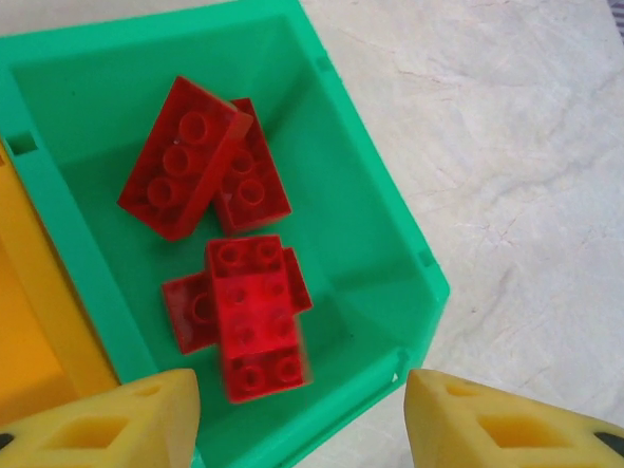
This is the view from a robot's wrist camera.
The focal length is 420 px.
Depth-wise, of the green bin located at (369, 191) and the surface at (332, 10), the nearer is the green bin located at (369, 191).
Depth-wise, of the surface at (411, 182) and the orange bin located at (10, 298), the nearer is the orange bin located at (10, 298).
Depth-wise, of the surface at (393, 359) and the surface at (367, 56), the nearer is the surface at (393, 359).
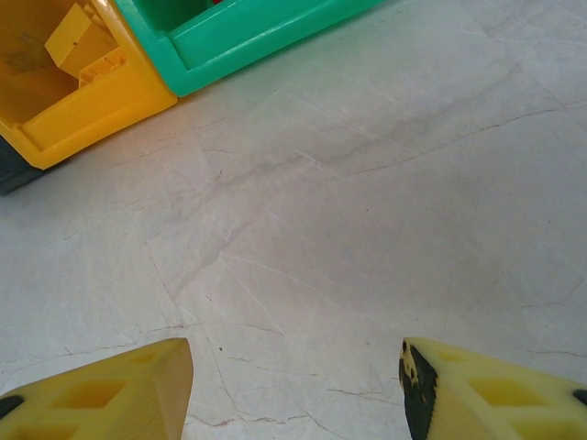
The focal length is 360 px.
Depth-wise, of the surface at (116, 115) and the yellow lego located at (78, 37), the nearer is the surface at (116, 115).
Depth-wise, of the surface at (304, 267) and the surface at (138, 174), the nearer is the surface at (304, 267).
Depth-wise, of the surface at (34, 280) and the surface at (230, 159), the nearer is the surface at (230, 159).
